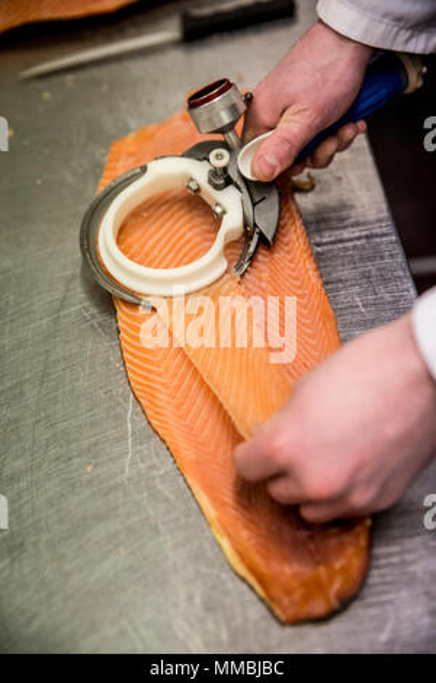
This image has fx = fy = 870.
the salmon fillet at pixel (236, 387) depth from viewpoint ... 75.8 cm
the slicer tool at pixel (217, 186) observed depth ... 81.1 cm
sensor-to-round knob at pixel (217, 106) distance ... 77.5 cm
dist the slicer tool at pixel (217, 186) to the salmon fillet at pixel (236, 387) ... 19.2 cm
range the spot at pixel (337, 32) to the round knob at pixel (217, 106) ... 14.8 cm
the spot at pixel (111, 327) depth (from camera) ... 83.4 cm
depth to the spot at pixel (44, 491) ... 76.5 cm
